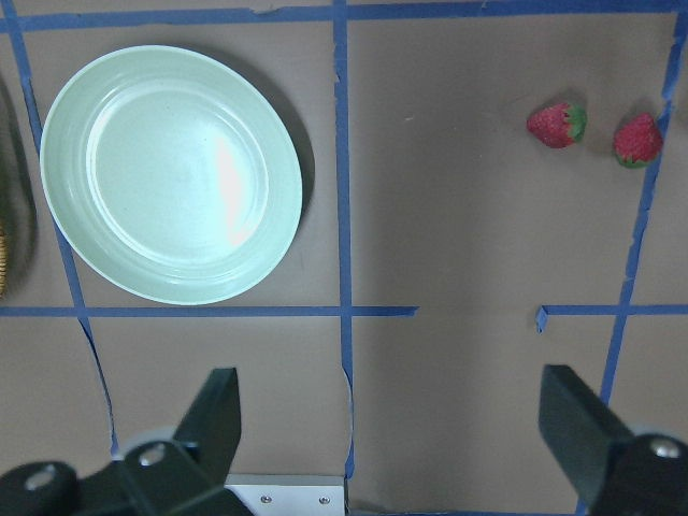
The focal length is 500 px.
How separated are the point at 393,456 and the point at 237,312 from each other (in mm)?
218

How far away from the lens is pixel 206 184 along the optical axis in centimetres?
39.7

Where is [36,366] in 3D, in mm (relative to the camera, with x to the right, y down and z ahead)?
(-302, 105, 478)

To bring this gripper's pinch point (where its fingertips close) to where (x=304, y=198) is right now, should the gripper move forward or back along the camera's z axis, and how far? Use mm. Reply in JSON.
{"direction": "forward", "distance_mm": 246}

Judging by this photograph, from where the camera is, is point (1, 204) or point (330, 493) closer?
point (1, 204)

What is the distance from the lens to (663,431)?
1.588ft

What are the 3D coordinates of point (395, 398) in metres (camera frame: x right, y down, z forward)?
(0.040, 0.136, 0.479)

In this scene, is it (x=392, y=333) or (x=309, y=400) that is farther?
(x=309, y=400)

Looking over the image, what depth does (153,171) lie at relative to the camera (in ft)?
1.29

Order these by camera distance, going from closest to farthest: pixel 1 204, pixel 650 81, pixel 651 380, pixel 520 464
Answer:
pixel 650 81
pixel 1 204
pixel 651 380
pixel 520 464

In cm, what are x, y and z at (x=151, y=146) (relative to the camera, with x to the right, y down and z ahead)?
(-15.5, -8.4, 38.6)

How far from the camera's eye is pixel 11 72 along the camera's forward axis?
375mm

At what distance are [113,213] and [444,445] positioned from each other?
0.37 metres

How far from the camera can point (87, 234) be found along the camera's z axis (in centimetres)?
40.3

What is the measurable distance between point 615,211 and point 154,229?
0.37 m

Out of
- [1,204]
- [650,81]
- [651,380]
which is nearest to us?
[650,81]

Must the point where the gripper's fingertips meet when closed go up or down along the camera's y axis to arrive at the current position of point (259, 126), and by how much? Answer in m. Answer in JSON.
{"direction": "up", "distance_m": 0.134}

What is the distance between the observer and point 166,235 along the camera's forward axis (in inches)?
16.29

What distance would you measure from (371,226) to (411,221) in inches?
1.28

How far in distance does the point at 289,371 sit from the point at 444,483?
0.672 ft

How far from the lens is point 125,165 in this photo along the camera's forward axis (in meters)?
0.39

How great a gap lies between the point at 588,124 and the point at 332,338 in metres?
0.27

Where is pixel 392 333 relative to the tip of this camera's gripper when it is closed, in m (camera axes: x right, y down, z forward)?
(0.025, 0.031, 0.292)

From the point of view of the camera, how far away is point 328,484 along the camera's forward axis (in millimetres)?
511

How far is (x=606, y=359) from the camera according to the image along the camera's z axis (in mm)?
455

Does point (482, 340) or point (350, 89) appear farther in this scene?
point (482, 340)

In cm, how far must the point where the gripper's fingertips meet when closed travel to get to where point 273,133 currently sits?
25.6
